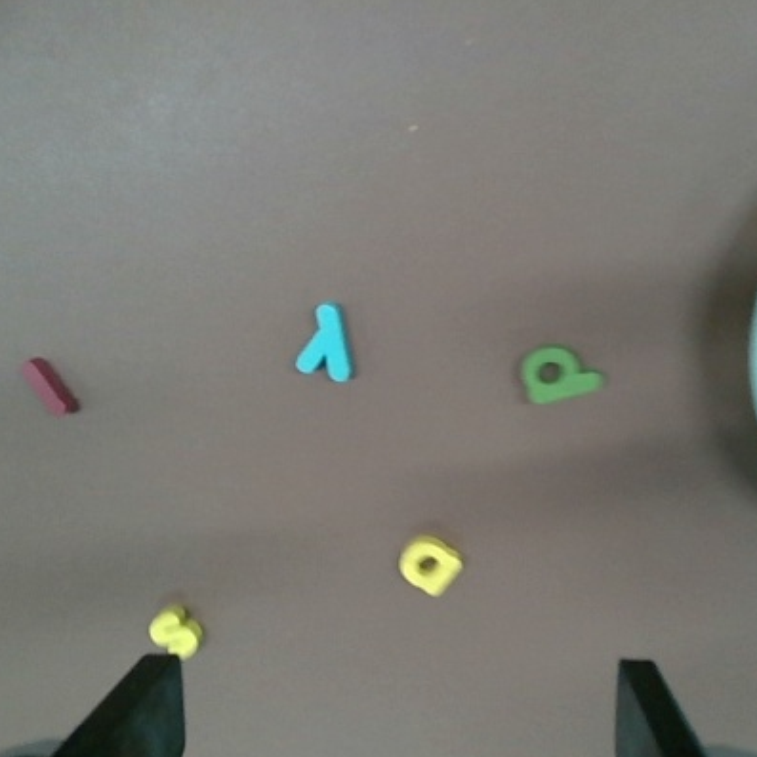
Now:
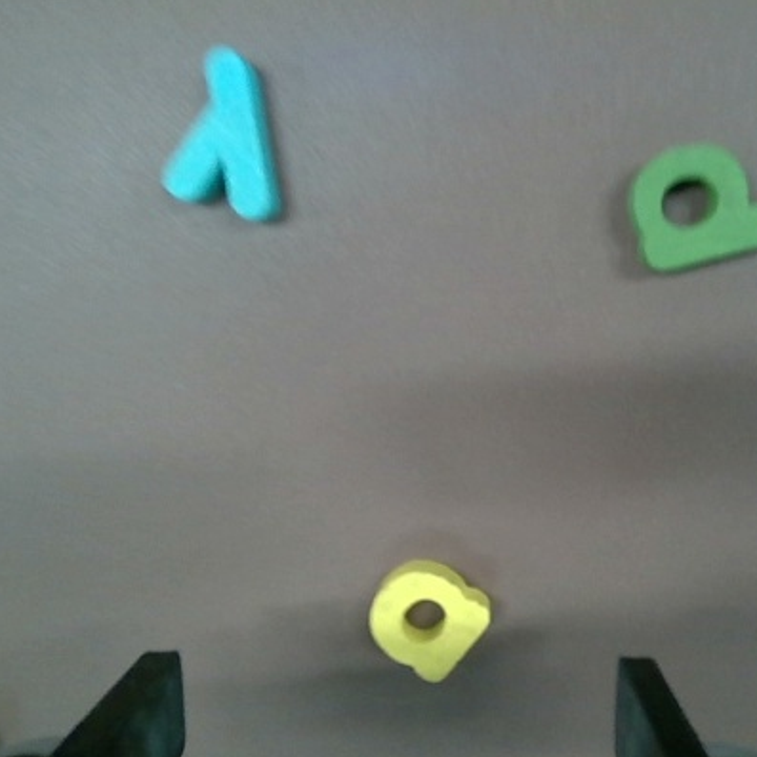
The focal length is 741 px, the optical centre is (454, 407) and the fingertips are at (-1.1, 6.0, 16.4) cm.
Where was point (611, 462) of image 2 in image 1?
[520, 492]
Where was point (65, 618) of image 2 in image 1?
[240, 569]
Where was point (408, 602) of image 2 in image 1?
[419, 557]
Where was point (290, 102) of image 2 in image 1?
[359, 326]
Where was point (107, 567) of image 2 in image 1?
[263, 543]
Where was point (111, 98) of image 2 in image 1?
[267, 323]
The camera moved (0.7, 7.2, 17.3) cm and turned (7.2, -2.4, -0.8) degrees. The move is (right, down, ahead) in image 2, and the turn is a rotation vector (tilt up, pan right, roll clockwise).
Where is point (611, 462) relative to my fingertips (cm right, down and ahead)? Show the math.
Same point in image 1: (520, 492)
Lens distortion: small
Without the rotation = (520, 492) rotated by (-7.2, 2.4, 0.8) degrees = (551, 590)
Parallax in y = 590 - 462 = 128 px
Pixels from centre = 590 - 407 = 183 px
Depth = (focal length · move down - pixels from centre · move ahead) / parallax = (741 · 7.2 - 183 · 17.3) / 128 = (5335.2 - 3165.9) / 128 = 2169.3 / 128 = 16.9 cm
Right of the camera = (x - centre x) · depth / focal length = (611 - 454) · 16.9 / 741 = 3.6 cm
Down from the camera = (y - centre y) · depth / focal length = (462 - 407) · 16.9 / 741 = 1.3 cm
Offset = (right, down, depth) - fingertips = (3.6, 1.3, 16.9) - (-1.1, 6.0, 16.4) = (4.7, -4.7, 0.5) cm
Between the fingers? no
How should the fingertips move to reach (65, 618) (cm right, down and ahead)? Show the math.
Same point in image 1: (240, 569)
Lens distortion: small
Without the rotation = (240, 569) rotated by (-7.2, 2.4, 0.8) degrees = (263, 664)
Parallax in x = 263 - 65 = 198 px
Pixels from centre = 263 - 454 = -191 px
Depth = (focal length · move right - pixels from centre · move ahead) / parallax = (741 · 0.7 - (-191) · 17.3) / 198 = (518.7 - (-3304.3)) / 198 = 3823 / 198 = 19.3 cm
Right of the camera ≈ -10.3 cm
Down from the camera ≈ 5.6 cm
Offset = (right, down, depth) - fingertips = (-10.3, 5.6, 19.3) - (-1.1, 6.0, 16.4) = (-9.2, -0.4, 2.9) cm
Between the fingers? no
